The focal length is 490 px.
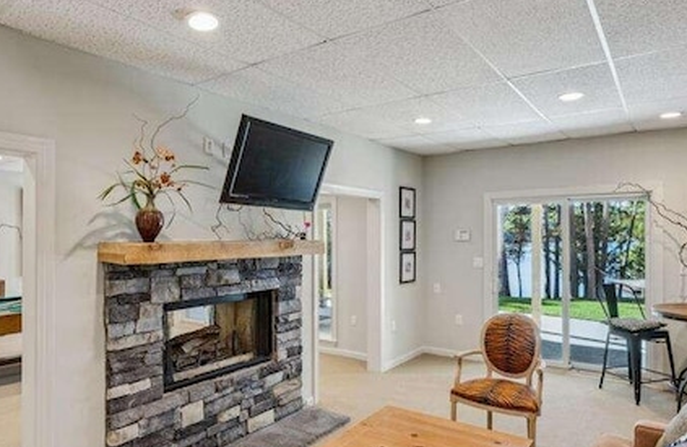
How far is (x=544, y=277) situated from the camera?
558 centimetres

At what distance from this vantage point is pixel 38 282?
2374mm

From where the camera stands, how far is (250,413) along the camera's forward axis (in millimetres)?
3539

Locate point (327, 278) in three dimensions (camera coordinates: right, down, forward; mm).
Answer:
(-233, 757, 6519)

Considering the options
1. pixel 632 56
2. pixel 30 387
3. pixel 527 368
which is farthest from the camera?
pixel 527 368

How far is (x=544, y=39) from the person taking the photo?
2.67 m

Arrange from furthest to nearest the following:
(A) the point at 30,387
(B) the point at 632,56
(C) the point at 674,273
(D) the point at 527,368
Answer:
(C) the point at 674,273, (D) the point at 527,368, (B) the point at 632,56, (A) the point at 30,387

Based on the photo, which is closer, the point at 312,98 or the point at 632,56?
the point at 632,56

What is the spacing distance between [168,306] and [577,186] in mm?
4340

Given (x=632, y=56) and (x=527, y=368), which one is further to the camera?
(x=527, y=368)

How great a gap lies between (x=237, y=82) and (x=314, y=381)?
259 centimetres

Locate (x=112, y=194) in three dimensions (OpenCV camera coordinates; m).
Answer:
(-1.35, -0.17, 2.78)

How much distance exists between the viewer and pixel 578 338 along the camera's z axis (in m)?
5.55

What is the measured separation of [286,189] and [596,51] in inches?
81.3

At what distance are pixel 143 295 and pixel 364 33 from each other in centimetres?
193

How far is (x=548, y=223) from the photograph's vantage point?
221 inches

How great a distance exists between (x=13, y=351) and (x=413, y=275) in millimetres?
5049

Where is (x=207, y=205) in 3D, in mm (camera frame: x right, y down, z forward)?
(-972, -121, 3406)

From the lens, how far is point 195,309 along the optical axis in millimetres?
3388

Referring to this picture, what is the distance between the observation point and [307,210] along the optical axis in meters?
4.08

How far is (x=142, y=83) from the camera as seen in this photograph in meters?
2.98

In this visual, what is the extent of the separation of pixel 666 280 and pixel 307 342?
3.52m

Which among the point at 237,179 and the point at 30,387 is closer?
the point at 30,387
